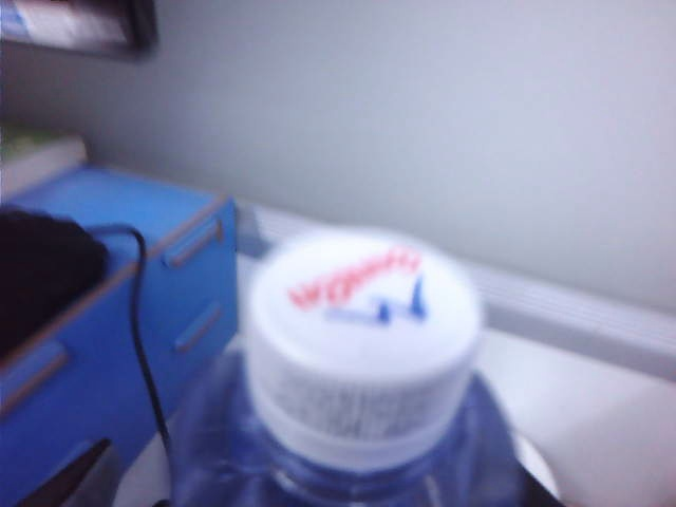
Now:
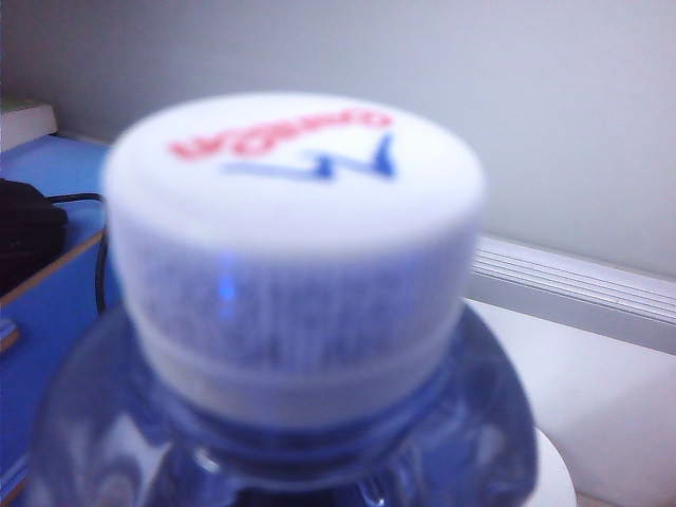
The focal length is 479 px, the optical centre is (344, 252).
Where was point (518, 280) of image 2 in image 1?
[508, 305]
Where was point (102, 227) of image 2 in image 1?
[137, 259]
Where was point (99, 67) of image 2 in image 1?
[127, 103]
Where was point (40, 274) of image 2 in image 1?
[85, 302]
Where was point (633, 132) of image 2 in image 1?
[611, 176]
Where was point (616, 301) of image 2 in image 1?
[598, 326]
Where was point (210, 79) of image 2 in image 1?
[229, 118]
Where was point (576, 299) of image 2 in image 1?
[561, 323]
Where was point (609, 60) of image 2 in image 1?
[590, 113]
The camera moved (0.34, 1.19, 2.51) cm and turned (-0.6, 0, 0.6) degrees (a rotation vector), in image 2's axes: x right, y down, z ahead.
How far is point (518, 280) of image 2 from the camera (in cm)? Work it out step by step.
In image 1: (508, 305)
Lens distortion: small
Corrected for the turn = (508, 305) rotated by (0.6, 0, -0.6) degrees = (508, 298)
Parallax in y = 298 - 280 = 18 px
Pixels from centre = 298 - 252 = 46 px
Depth = (focal length * move down - pixels from centre * move ahead) / parallax = (479 * 1.19 - 46 * 2.51) / 18 = (570.01 - 115.46) / 18 = 454.55 / 18 = 25.3 cm
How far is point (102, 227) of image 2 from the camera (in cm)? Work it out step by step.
In image 1: (137, 259)
Lens distortion: small
Corrected for the turn = (137, 259) rotated by (0.6, 0, -0.6) degrees = (137, 256)
Parallax in x = 137 - 102 = 35 px
Pixels from centre = 137 - 344 = -207 px
Depth = (focal length * move right - pixels from centre * move ahead) / parallax = (479 * 0.34 - (-207) * 2.51) / 35 = (162.86 - (-519.57)) / 35 = 682.43 / 35 = 19.5 cm
